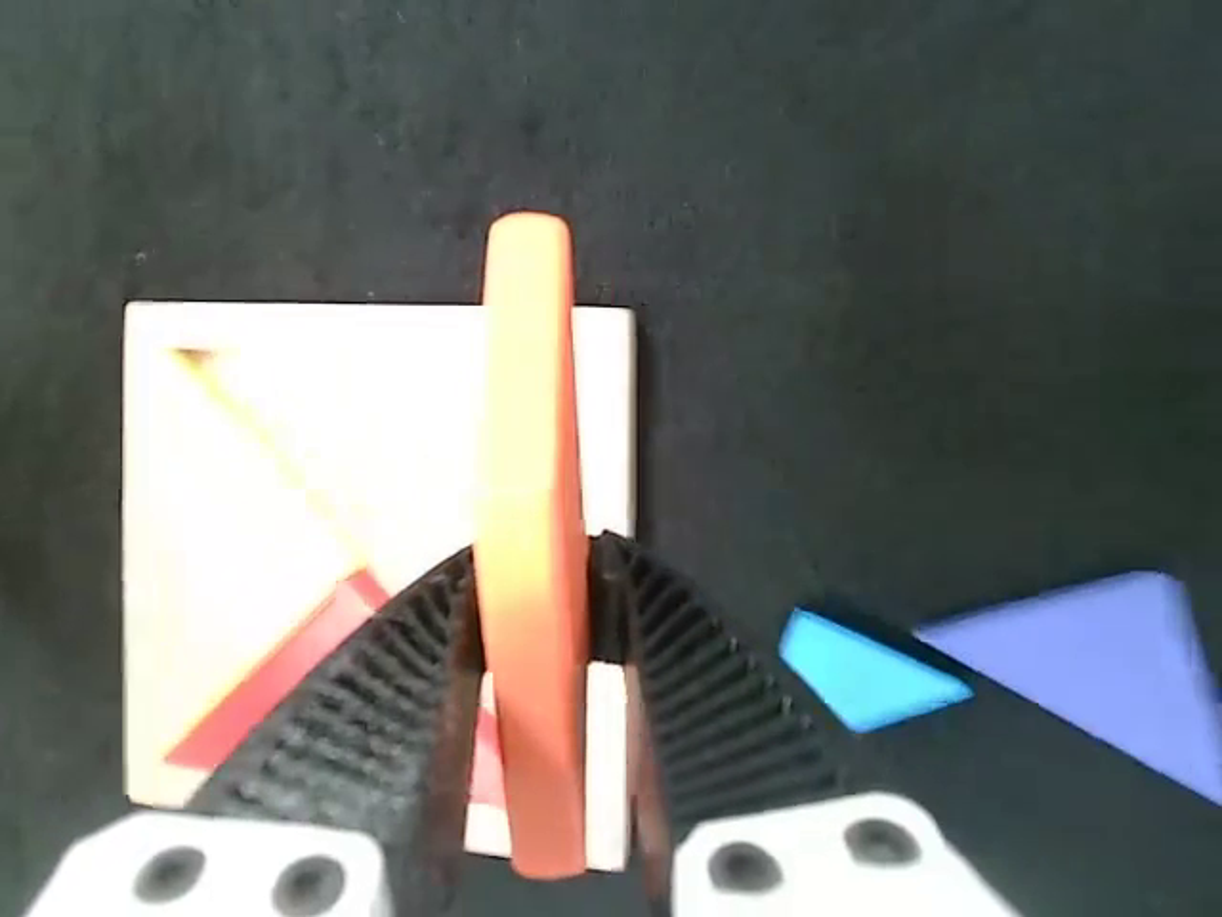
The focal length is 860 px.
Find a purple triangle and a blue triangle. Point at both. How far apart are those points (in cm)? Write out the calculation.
Purple triangle: pixel (1104, 654), depth ~ 17.4 cm
Blue triangle: pixel (871, 686), depth ~ 17.8 cm
Offset in the image plane ~ 4.6 cm
Depth offset = 17.8 - 17.4 = 0.4 cm
Total distance = sqrt(offset in the image plane**2 + depth offset**2) = sqrt(4.6**2 + 0.4**2) = 4.6 cm
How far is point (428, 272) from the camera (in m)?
0.20
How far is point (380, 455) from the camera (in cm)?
20.4
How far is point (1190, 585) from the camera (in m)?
0.17
